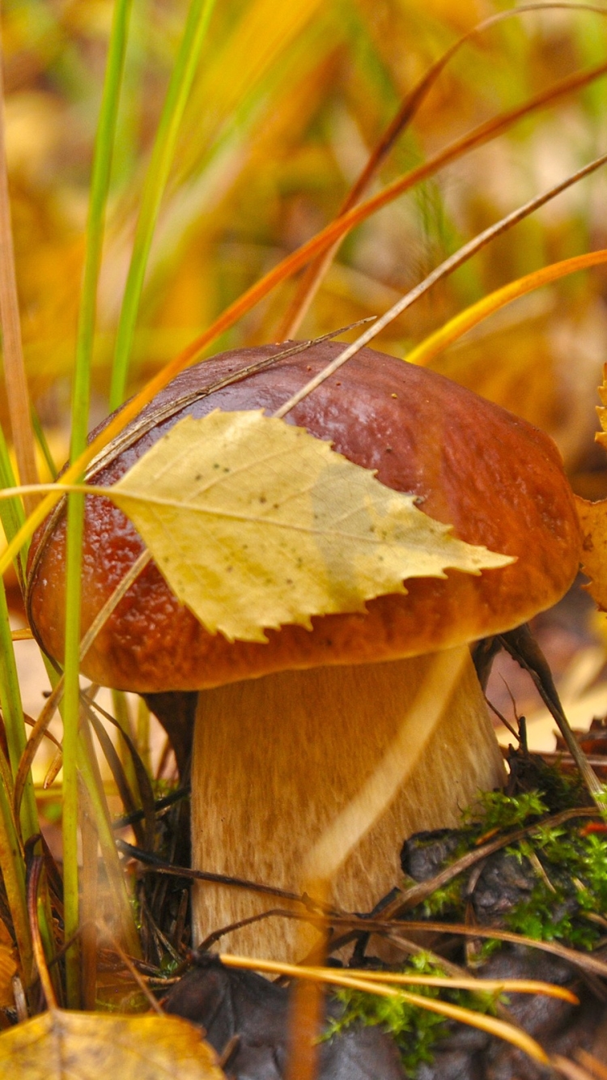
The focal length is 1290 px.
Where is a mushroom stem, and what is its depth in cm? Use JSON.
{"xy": [328, 783], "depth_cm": 20.9}
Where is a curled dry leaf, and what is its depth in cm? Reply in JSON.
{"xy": [278, 524], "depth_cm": 16.4}
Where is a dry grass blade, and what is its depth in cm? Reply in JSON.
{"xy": [401, 979], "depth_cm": 18.0}
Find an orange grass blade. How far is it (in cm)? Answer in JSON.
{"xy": [404, 996], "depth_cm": 17.6}
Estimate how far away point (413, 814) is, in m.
0.212
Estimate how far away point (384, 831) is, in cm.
20.9
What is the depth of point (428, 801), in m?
0.213
